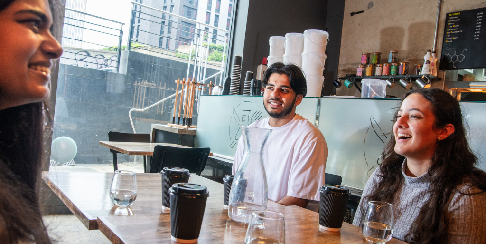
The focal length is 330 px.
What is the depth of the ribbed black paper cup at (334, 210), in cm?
91.7
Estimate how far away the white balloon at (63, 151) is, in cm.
278.2
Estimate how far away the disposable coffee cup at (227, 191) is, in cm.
101.0
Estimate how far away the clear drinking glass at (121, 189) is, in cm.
91.6
